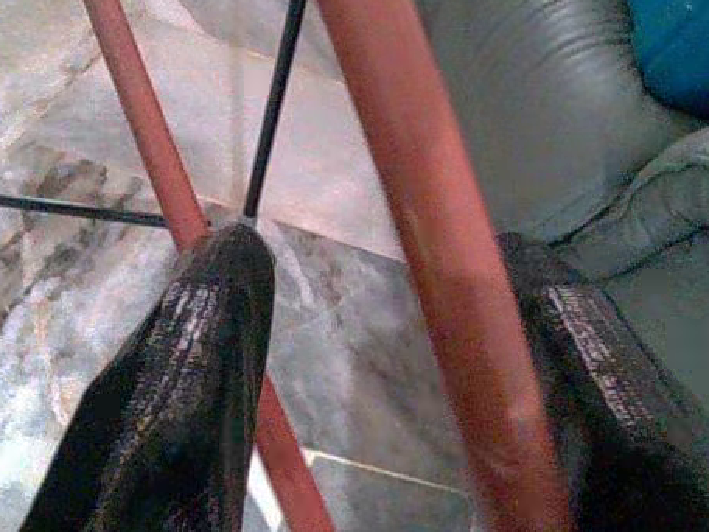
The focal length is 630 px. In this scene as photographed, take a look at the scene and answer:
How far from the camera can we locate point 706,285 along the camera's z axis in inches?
18.75

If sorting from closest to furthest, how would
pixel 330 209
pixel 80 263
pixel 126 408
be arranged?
pixel 126 408, pixel 80 263, pixel 330 209

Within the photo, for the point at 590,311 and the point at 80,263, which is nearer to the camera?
the point at 590,311

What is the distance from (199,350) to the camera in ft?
0.215

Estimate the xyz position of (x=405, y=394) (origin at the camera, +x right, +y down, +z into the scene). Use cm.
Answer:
(6.5, 16.8, 84.2)

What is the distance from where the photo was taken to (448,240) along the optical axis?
0.065 m

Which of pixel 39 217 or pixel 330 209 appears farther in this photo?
pixel 330 209

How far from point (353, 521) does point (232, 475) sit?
731mm

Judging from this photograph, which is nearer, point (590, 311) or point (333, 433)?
point (590, 311)

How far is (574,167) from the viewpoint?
57.3 centimetres

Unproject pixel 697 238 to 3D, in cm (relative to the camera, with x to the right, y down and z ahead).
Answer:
(25.7, -2.1, 48.6)

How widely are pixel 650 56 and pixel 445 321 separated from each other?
0.577 metres

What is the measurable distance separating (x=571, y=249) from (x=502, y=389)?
0.564 metres

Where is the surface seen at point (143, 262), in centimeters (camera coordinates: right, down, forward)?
(-27.4, -0.5, 80.5)

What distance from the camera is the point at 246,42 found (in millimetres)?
1018

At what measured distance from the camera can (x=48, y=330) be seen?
28.83 inches

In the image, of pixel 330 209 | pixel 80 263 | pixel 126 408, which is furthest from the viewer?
pixel 330 209

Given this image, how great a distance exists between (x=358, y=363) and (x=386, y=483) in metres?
0.151

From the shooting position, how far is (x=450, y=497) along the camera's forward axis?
2.629 ft

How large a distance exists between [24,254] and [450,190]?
0.815 meters

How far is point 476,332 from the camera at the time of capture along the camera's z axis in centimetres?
6.6

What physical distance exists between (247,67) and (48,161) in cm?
34.3

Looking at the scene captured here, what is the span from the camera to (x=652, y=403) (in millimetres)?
63
